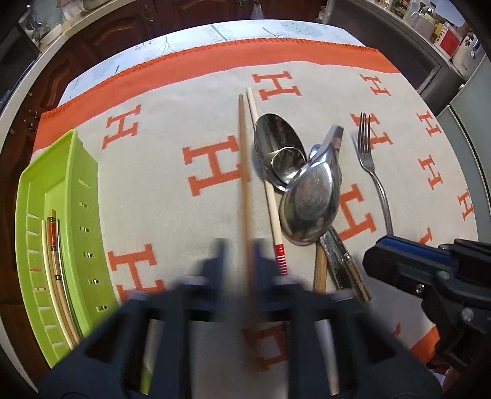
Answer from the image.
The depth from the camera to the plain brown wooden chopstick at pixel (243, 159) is 0.149 m.
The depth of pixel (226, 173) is 0.146 m.
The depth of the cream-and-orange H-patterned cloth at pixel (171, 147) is 0.154 m.
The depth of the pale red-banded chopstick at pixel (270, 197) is 0.136 m.
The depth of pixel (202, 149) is 0.153 m.
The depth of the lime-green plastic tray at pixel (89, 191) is 0.127 m.
